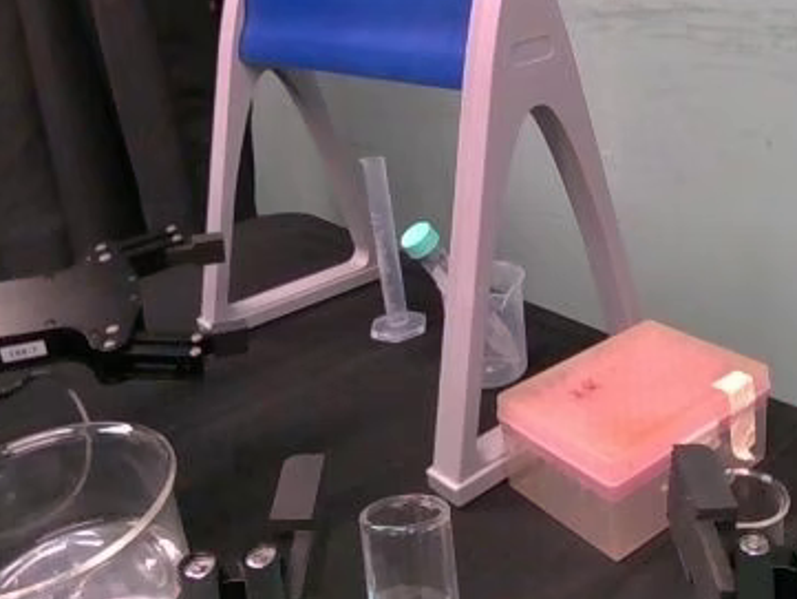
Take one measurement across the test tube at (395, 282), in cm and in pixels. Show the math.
True span ≈ 11.1 cm
Opposite edges: (389, 191), (399, 341)
Span in pixels = sqrt((399 - 389)^2 + (341 - 191)^2) = 150 px
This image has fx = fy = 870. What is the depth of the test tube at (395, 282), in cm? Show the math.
Depth = focal length * true span / span in pixels = 870 * 11.1 / 150 = 64.4 cm
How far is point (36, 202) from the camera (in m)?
1.19
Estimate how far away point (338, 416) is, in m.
0.55
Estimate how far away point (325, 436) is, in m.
0.53
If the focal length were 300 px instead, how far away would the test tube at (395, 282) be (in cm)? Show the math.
Depth = focal length * true span / span in pixels = 300 * 11.1 / 150 = 22.2 cm
